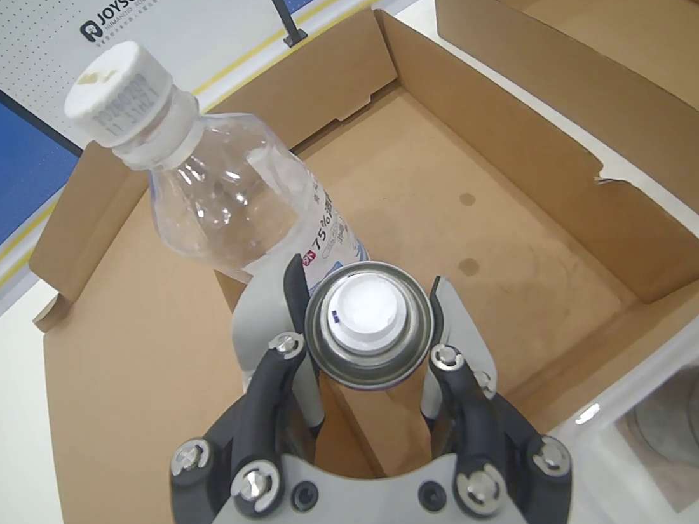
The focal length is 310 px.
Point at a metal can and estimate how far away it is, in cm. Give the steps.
Position in the image: (370, 317)
Edge pixels: (305, 320), (432, 330)
Apparent span = √((432 − 305)² + (330 − 320)²) = 127 px
Real span ≈ 4.6 cm
Distance = focal length × real span ÷ apparent span = 310 × 4.6 ÷ 127 = 11.2 cm
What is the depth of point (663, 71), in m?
0.231
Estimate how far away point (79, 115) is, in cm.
7.6
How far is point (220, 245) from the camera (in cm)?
11.8
